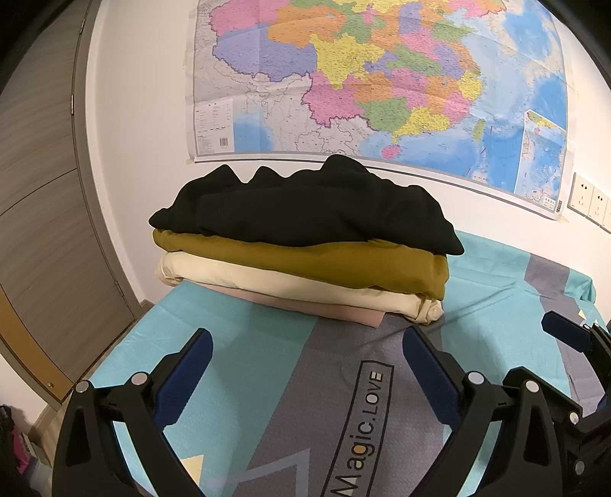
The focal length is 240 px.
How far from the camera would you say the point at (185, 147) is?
51.7 cm
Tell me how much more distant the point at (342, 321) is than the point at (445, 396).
20.9 cm
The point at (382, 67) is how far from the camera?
28.7 cm
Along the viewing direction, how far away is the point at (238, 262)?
26.8 cm
